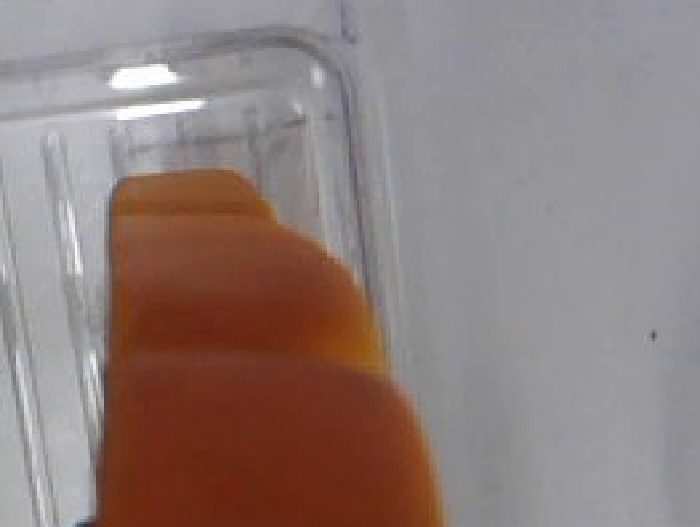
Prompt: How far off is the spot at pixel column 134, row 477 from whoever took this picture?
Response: 6.9 cm

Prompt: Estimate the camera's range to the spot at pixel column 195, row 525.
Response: 6.7 cm

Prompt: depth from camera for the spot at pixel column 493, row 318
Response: 21.3 cm

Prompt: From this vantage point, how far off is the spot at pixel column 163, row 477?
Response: 6.9 cm

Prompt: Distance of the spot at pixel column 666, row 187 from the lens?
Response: 21.0 cm

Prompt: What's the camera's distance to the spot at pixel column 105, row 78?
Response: 20.8 cm

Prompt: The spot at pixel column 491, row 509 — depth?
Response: 21.7 cm

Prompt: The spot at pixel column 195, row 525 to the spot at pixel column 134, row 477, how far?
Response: 0.4 cm

